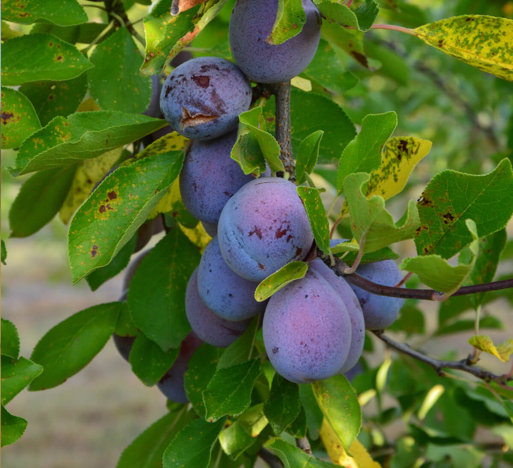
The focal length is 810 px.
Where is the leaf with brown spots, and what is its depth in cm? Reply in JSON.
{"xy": [118, 211], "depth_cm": 35.2}
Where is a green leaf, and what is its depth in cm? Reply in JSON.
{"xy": [81, 138], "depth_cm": 33.9}
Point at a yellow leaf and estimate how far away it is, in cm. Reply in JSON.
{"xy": [394, 166], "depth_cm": 35.0}
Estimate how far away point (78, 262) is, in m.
0.341
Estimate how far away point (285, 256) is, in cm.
33.1
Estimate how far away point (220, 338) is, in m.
0.398
